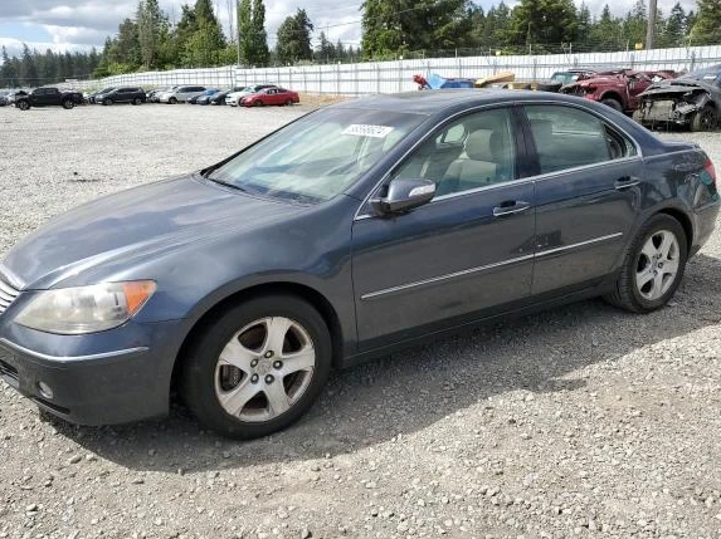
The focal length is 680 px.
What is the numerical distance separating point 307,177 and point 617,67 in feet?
108

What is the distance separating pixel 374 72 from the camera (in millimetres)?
46040

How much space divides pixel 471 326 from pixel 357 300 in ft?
2.80

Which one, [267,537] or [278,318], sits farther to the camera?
[278,318]

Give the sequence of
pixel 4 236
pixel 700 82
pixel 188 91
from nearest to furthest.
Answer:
pixel 4 236, pixel 700 82, pixel 188 91

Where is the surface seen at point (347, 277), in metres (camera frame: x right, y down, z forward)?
(-0.06, 0.04, 3.35)

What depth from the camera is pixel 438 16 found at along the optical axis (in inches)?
2848

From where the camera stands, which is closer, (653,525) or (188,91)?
(653,525)

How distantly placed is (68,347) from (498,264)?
230 centimetres

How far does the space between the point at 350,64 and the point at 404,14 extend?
26886 millimetres

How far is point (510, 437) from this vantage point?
328cm

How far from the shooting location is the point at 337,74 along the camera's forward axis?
5028 cm

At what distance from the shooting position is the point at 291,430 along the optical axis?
3.37m

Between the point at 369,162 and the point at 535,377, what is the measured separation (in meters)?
1.54

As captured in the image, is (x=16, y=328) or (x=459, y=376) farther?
(x=459, y=376)

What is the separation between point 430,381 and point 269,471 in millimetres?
1182

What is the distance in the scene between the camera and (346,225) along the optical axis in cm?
336

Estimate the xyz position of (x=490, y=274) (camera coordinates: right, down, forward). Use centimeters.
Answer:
(74, 3, 388)

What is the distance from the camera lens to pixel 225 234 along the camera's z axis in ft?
10.4

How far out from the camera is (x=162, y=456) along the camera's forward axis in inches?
124

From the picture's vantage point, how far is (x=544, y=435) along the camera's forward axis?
3291mm

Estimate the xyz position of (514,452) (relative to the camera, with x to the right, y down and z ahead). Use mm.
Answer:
(709, 848, 3155)

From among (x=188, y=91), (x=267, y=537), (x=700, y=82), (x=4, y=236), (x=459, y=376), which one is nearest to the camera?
(x=267, y=537)
